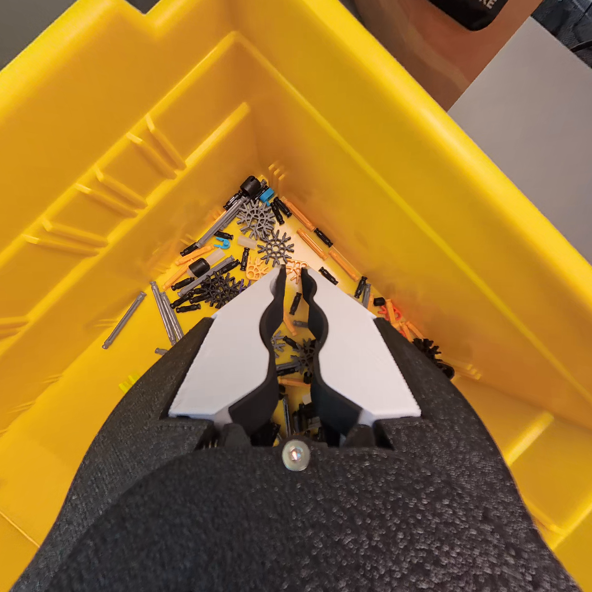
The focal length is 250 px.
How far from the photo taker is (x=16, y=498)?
0.152 meters

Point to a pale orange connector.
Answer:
[296,265]

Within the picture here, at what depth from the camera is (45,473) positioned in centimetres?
15.3

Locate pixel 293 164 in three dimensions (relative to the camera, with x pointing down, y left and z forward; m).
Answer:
(-0.063, 0.001, 0.118)

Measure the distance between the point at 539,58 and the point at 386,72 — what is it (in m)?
0.202

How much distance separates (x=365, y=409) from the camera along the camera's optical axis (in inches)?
2.54

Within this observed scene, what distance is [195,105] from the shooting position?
90 mm

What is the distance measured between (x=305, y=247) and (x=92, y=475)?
13.5cm

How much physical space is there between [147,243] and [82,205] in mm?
38

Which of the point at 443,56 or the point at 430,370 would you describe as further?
the point at 443,56

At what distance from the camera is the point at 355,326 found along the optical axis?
9.2 centimetres

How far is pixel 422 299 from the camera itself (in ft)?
0.408

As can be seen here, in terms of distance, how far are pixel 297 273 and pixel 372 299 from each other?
0.050 m

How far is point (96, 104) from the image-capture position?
68 millimetres

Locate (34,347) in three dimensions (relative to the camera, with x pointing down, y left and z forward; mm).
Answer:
(25, 124, 118)

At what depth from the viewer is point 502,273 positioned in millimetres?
75

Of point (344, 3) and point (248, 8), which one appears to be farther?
point (344, 3)

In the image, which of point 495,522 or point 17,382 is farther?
point 17,382

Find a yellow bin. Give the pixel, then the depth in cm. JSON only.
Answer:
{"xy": [368, 144], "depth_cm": 7.6}
